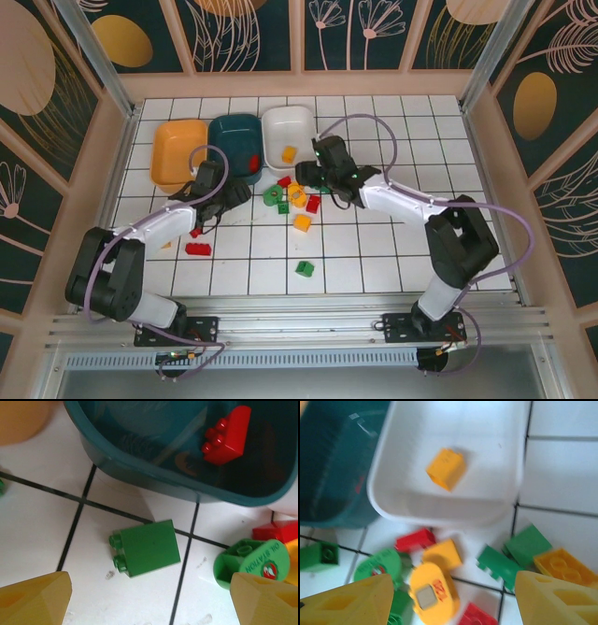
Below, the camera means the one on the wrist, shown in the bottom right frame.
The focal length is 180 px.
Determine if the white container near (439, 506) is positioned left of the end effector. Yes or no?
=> Yes
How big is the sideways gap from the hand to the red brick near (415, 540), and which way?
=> Left: 4.0 cm
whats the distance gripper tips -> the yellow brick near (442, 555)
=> 11.6 cm
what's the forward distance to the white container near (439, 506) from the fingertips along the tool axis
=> 15.8 cm
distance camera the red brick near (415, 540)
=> 20.8 cm
